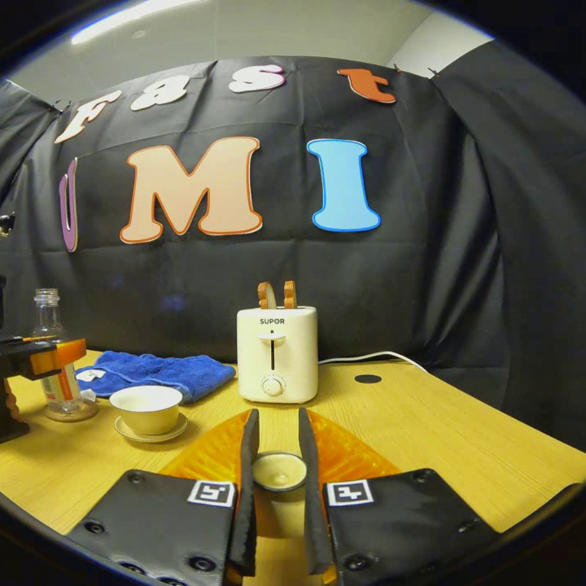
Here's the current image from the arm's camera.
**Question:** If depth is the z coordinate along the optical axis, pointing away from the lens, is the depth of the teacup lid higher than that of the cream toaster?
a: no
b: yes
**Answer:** a

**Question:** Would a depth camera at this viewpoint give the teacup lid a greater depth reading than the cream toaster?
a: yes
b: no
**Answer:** b

